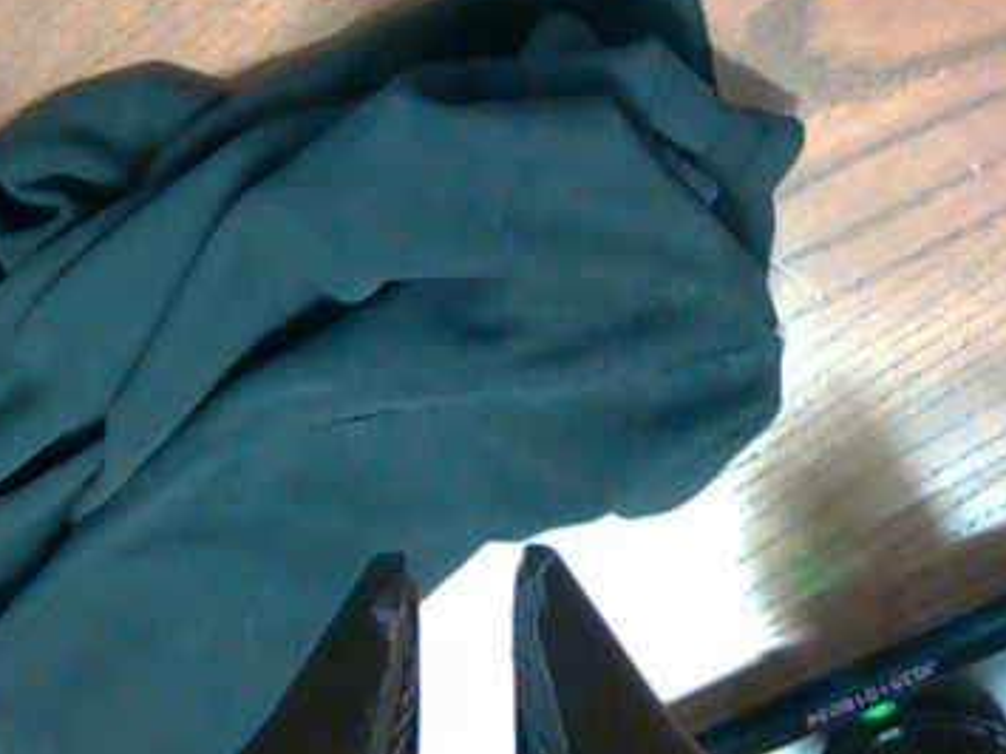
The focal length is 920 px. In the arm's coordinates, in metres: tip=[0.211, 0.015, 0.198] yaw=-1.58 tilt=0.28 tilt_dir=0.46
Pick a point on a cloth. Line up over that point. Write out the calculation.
Cloth: pixel (9, 432)
Spot straight below the gripper: (542, 287)
Offset right in the image ≈ -0.184 m
Offset up in the image ≈ -0.058 m
Image right, in the arm's axes = (cos(yaw), sin(yaw)) = (cos(-1.58), sin(-1.58)) = (-0.009, -1.000)
Image up, in the arm's axes = (-sin(yaw), cos(yaw)) = (1.000, -0.009)
Move = offset right · image right + offset up · image up = -0.184 · (-0.009, -1.000) + (-0.058) · (1.000, -0.009) = (-0.056, 0.185) m
Target = tip + move = (0.211, 0.015) + (-0.056, 0.185) = (0.155, 0.200) m
Length of the move = √((-0.056)² + 0.185²) = 0.193 m
Lined up already (within 0.02 m)? 0.193 ≥ 0.02, so no
